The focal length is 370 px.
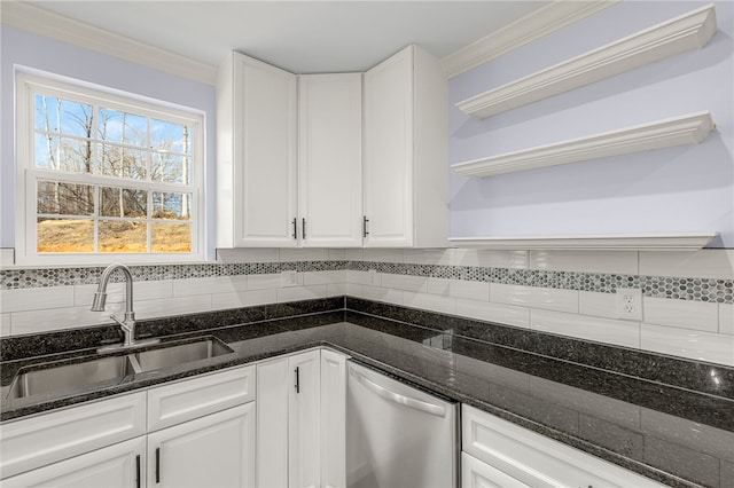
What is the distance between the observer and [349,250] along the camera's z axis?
8.95 feet

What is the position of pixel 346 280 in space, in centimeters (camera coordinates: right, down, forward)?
(-15, 27, 275)

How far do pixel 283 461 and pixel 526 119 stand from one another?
1.98m

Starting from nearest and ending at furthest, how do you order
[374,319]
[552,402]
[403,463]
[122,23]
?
[552,402] → [403,463] → [122,23] → [374,319]

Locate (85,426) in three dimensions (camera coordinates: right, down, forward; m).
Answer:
(-0.97, 0.63, 1.27)

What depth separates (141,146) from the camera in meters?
2.05

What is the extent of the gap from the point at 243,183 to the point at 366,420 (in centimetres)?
134

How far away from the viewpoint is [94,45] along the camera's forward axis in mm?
1789

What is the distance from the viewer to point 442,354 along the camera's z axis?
167 centimetres

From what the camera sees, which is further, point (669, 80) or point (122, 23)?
point (122, 23)

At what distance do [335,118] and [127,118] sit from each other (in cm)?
113

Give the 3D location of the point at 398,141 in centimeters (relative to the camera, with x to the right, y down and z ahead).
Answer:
(17, -55, 197)

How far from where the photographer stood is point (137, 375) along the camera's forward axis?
1419mm

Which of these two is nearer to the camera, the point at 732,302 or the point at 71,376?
the point at 732,302

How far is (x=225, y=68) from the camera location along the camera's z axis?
6.68ft

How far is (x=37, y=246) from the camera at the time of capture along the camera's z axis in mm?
1719

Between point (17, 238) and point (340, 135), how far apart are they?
1.62m

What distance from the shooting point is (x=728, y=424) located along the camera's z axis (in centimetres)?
104

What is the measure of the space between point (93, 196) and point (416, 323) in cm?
186

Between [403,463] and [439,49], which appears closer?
[403,463]

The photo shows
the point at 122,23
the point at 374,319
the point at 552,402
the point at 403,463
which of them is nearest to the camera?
the point at 552,402

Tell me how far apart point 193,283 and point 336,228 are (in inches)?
34.1

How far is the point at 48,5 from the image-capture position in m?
1.58
